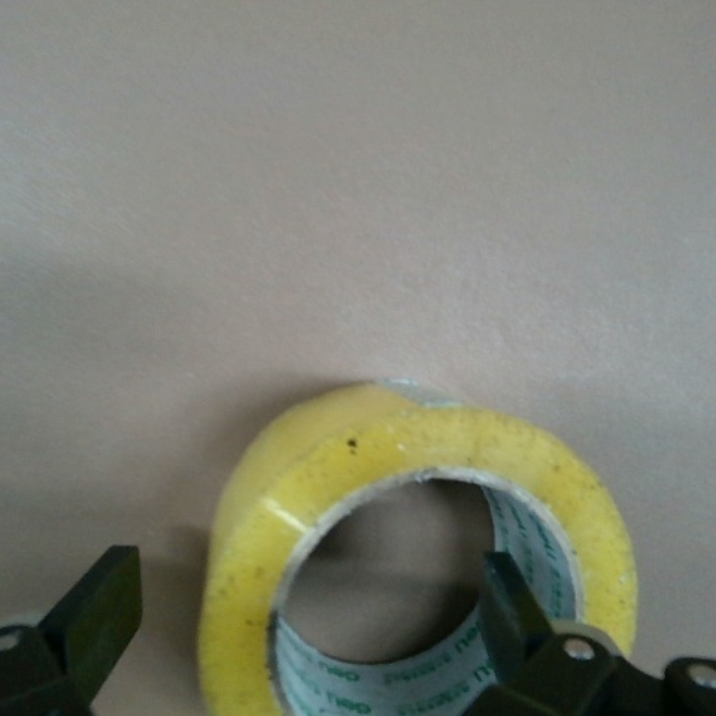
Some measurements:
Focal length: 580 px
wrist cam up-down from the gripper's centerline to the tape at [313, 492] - 4 cm up
